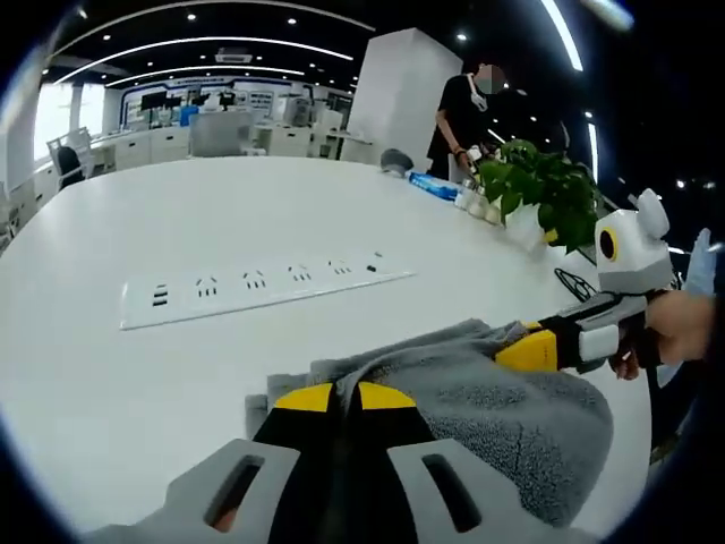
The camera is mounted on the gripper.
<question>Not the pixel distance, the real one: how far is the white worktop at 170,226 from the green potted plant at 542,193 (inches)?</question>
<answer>27.4 inches.</answer>
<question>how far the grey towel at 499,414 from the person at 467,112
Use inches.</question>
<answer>64.4 inches.</answer>
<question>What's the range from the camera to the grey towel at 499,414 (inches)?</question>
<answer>4.0 inches.</answer>
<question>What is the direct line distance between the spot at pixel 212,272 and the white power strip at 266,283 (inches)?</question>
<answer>2.1 inches.</answer>
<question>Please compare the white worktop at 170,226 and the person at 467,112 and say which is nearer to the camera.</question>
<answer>The white worktop.</answer>
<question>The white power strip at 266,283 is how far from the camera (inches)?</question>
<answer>7.8 inches.</answer>
